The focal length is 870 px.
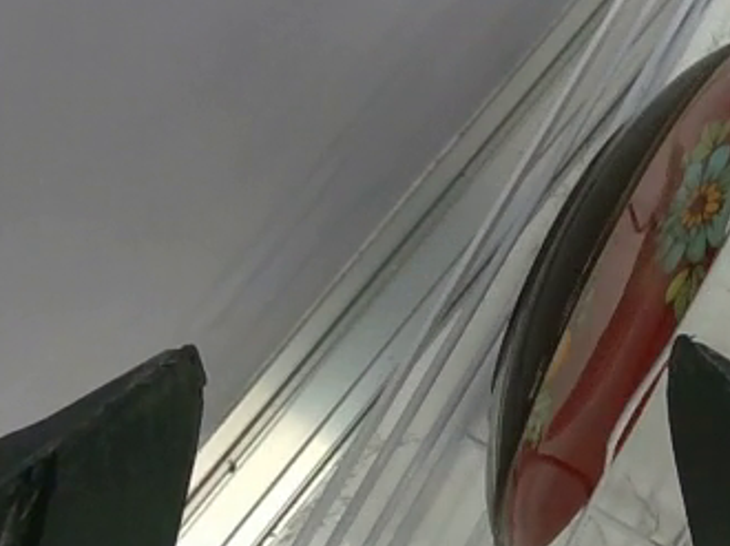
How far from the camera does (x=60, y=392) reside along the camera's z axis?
0.234m

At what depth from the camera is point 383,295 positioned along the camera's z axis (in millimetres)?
340

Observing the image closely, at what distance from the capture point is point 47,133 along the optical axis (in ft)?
0.531

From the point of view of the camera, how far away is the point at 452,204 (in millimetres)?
355

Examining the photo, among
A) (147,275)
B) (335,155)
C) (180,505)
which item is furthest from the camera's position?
(335,155)

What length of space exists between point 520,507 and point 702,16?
0.764 feet

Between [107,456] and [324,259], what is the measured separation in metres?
0.232

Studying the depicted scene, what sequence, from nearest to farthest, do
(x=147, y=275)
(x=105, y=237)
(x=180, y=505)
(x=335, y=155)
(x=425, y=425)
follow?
(x=180, y=505)
(x=105, y=237)
(x=147, y=275)
(x=335, y=155)
(x=425, y=425)

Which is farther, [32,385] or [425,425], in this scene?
[425,425]

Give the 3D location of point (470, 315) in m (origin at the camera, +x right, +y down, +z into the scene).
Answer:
(0.041, 0.016, 0.332)

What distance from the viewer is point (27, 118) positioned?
6.08 inches

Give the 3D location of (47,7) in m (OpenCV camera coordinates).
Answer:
(-0.050, -0.042, 0.141)

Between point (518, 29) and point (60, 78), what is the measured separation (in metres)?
0.236

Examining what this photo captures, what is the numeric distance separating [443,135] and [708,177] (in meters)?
0.117

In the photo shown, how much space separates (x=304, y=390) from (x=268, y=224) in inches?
3.22

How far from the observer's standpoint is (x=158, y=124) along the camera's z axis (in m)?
0.190

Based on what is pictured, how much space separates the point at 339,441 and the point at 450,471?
0.140 ft

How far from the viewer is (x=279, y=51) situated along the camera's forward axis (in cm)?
21.3

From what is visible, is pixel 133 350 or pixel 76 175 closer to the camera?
pixel 76 175

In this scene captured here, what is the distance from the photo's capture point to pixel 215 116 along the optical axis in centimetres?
20.7

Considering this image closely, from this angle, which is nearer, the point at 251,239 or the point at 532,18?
the point at 251,239

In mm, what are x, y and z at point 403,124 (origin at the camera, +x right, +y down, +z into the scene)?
(15, -55, 318)

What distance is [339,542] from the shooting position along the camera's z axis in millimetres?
317
